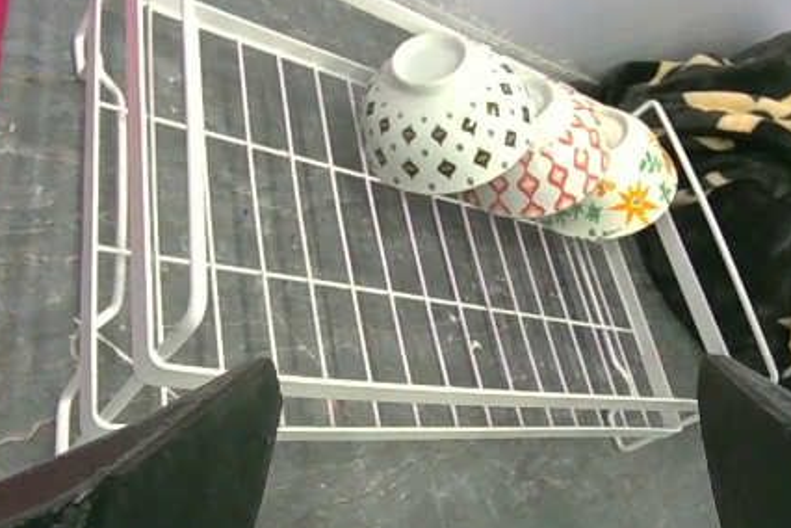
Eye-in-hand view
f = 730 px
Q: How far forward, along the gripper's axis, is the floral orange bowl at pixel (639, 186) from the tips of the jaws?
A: Close to 0.311 metres.
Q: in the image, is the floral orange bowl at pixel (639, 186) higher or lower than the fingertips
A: In the image, the floral orange bowl at pixel (639, 186) appears higher than the fingertips.
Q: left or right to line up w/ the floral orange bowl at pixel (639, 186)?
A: Pretty sure it's right.
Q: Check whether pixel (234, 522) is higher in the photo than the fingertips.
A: No.
